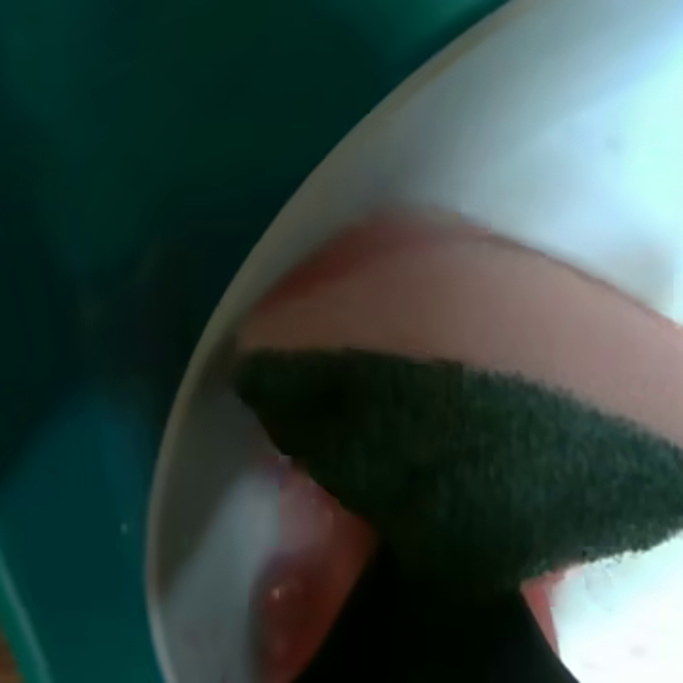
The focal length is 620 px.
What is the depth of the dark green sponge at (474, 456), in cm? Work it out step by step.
Physical size ≈ 2.6 cm
Opposite edges: (442, 580), (497, 373)
Size in the image = √((497 − 442)² + (580 − 373)²) = 214 px
Depth = focal length × physical size ÷ size in the image = 620 × 2.6 ÷ 214 = 7.5 cm
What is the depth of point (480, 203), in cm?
8.0
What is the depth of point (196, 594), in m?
0.101
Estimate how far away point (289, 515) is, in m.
0.096
